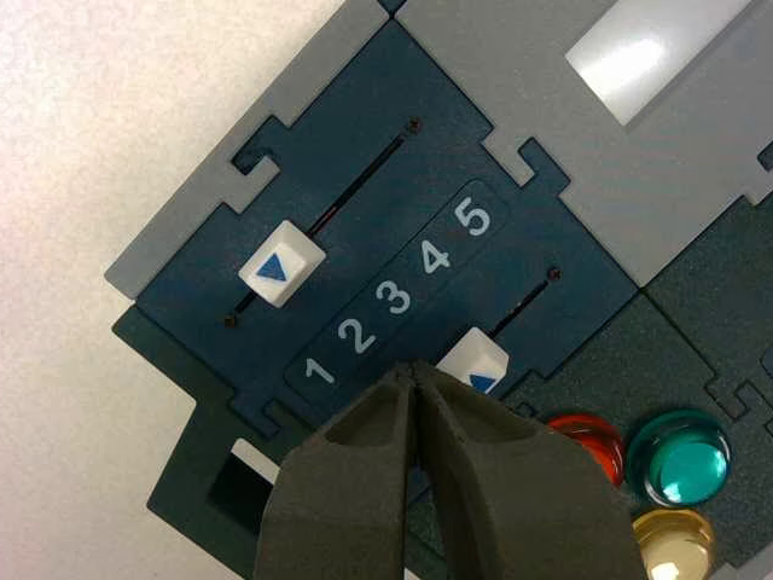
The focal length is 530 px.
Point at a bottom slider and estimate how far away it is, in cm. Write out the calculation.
Location: (475, 364)
Edge pixels: (454, 344), (498, 383)
Size in the image = √((498 − 454)² + (383 − 344)²) = 59 px
True size ≈ 1.6 cm
Depth = focal length × true size / size in the image = 530 × 1.6 / 59 = 14.4 cm
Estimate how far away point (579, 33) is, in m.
0.131
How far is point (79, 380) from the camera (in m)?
0.237
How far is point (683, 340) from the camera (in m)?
0.152
